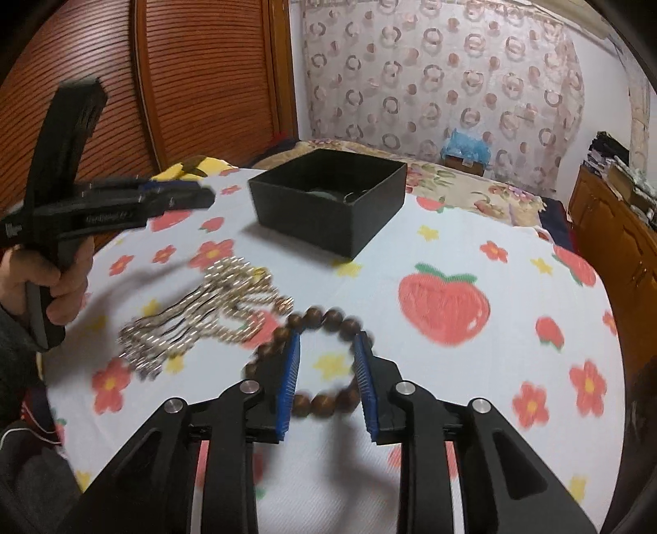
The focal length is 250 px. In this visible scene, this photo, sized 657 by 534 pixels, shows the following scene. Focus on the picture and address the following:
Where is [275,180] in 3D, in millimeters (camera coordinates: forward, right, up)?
(275, -61, 112)

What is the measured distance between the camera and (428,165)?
114.3 cm

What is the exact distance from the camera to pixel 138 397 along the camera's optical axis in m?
0.134

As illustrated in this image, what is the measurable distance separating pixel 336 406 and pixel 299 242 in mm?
165

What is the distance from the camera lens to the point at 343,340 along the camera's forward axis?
169mm

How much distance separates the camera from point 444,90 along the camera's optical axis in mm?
1353

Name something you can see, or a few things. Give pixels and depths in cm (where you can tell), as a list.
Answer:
- brown wooden bead bracelet (312, 362)
- black open box (325, 214): 21.0 cm
- pale gold beaded necklace (205, 312)

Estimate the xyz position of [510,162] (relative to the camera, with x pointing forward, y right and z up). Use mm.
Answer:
(1408, 1397, 873)

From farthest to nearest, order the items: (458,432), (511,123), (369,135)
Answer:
1. (369,135)
2. (511,123)
3. (458,432)

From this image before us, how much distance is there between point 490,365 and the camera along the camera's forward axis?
14.2 centimetres

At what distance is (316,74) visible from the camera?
1684 mm

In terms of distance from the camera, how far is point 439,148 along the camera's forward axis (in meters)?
1.689

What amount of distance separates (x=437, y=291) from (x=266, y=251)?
164 mm

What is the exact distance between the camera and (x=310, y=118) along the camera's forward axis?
2025 mm

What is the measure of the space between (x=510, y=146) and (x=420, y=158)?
77.4 cm

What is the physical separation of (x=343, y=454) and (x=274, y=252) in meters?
0.188

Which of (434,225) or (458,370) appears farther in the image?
(434,225)

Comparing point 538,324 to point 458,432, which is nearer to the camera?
point 458,432
